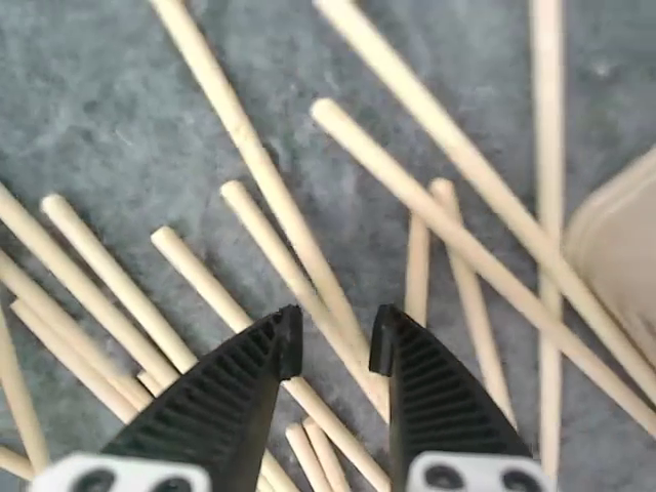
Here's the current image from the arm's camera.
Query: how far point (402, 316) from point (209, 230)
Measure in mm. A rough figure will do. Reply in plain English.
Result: Estimated: 55 millimeters.
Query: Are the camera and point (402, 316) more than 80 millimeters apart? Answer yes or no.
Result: yes
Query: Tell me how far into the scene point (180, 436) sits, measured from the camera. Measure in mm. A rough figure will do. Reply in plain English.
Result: Estimated at 84 millimeters.
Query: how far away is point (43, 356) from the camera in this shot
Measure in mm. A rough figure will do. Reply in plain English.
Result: Estimated at 137 millimeters.
